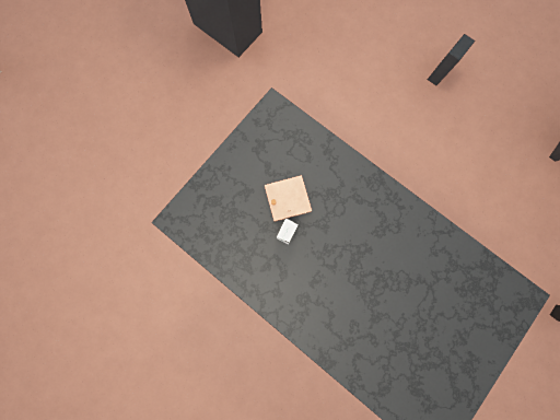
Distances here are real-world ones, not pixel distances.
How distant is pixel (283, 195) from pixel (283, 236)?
15 centimeters

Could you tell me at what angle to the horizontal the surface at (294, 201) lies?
0 deg

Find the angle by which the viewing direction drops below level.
81 deg

